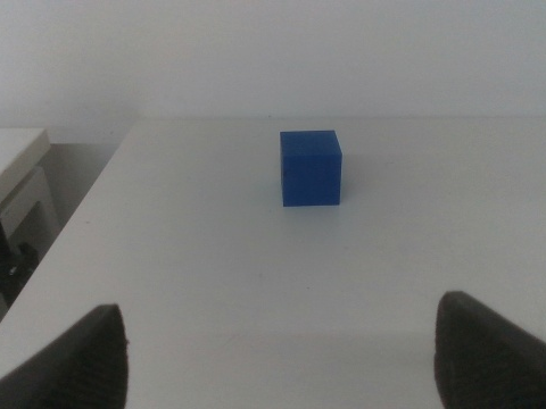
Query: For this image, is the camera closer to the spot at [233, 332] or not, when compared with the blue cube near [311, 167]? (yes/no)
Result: yes
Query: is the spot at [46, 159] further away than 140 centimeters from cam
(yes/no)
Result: no
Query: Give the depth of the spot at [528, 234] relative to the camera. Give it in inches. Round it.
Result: 16 inches
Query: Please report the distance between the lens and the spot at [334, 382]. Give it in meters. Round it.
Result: 0.29 meters
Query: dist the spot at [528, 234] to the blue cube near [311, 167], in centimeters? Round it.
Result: 18 centimeters
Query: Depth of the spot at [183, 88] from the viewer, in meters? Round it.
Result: 0.63 meters
